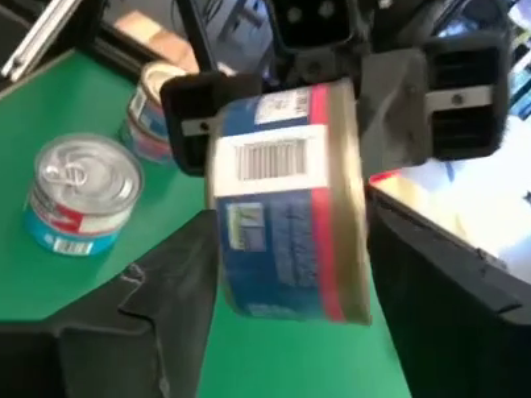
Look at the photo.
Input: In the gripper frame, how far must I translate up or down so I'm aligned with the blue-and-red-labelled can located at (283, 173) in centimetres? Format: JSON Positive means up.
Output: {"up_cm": 1.0}
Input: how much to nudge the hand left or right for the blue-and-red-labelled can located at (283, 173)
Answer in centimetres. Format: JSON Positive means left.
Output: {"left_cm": 0.5}
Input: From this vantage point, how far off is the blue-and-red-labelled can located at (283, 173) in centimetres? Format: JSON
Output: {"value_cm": 11.9}
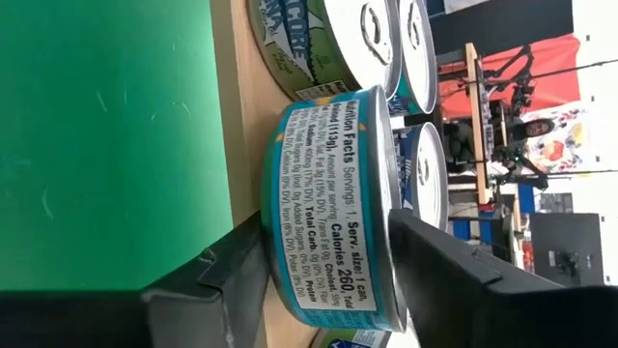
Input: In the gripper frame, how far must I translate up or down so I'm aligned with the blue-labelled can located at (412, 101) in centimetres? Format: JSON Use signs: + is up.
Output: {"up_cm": 2.8}
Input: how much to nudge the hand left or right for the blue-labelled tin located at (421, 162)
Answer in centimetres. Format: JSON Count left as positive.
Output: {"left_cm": -5.9}
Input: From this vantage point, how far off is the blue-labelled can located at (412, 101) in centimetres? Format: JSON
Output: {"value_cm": 18.9}
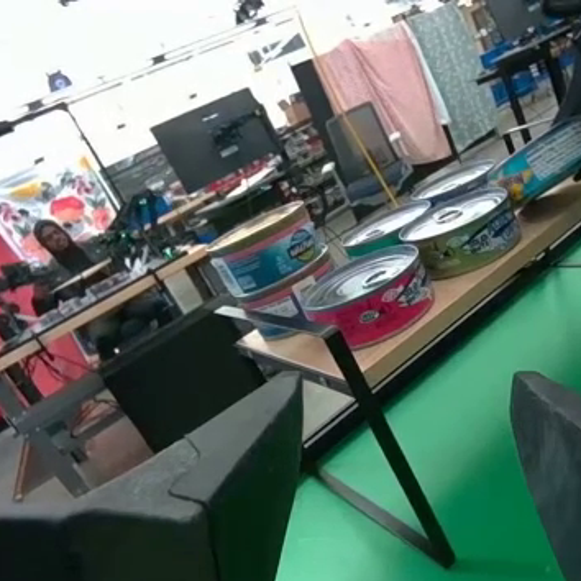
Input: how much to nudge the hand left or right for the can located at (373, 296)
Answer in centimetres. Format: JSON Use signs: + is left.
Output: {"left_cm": 0.3}
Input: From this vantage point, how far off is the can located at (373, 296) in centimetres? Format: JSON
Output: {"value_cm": 31.7}
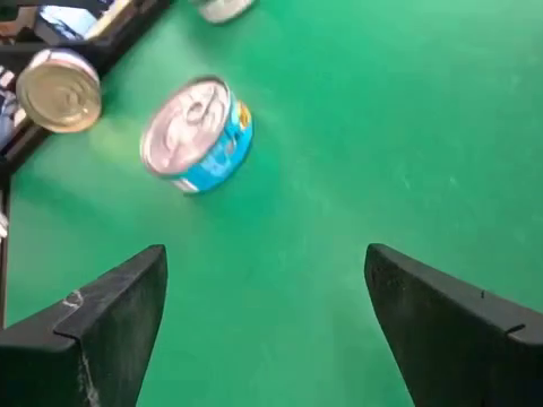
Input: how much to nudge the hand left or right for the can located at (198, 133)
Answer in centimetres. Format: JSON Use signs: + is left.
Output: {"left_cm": 3.9}
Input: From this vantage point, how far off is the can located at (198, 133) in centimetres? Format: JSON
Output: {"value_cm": 25.3}
